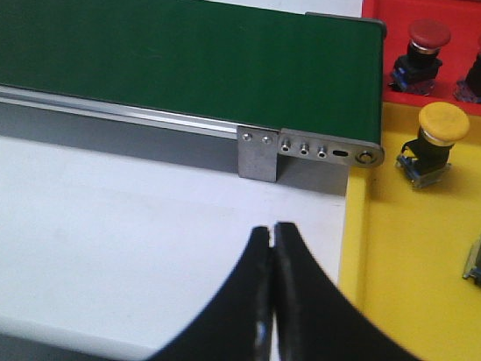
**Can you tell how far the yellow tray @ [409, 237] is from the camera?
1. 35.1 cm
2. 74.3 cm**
1

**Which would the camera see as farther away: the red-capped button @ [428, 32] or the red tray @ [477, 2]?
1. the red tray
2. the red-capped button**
1

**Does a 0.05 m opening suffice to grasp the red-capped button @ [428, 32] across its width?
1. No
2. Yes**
2

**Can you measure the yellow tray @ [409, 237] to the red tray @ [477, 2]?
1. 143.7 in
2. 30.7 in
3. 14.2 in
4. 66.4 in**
3

